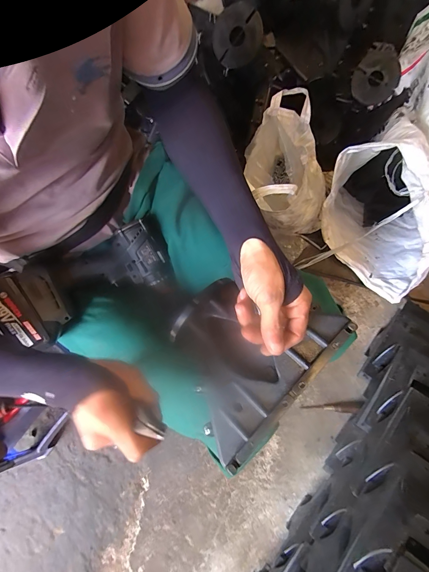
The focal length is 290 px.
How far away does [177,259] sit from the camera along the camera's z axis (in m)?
0.45

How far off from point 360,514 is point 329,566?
0.10 m

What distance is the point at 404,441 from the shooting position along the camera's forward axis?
1.637 feet

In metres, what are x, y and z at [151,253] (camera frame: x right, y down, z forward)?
(-0.097, -0.049, 0.442)

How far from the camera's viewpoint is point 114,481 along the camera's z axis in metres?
0.73

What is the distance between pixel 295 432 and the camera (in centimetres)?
74.9

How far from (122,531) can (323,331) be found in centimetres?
77.0

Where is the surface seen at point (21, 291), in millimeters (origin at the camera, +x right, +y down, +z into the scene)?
(-250, 7, 372)

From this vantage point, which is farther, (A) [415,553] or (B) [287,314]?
(A) [415,553]

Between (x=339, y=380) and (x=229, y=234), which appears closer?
(x=229, y=234)

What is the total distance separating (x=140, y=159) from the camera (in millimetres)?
473

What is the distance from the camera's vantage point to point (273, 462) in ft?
2.43

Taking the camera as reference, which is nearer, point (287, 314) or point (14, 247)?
point (287, 314)

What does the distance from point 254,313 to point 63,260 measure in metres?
0.28

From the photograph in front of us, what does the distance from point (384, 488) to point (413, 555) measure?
0.10 m

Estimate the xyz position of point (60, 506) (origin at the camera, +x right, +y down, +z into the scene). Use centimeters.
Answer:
(-38.7, 55.6, 71.0)

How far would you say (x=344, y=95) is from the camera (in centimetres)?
81.4

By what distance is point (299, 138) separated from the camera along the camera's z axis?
77.4cm

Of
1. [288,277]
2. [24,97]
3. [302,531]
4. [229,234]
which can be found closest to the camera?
[24,97]

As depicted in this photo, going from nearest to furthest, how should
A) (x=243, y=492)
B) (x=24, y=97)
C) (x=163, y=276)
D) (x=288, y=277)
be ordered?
(x=24, y=97) < (x=288, y=277) < (x=163, y=276) < (x=243, y=492)

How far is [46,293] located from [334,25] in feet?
3.14

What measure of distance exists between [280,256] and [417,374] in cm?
50.0

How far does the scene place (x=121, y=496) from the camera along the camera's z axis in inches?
28.51
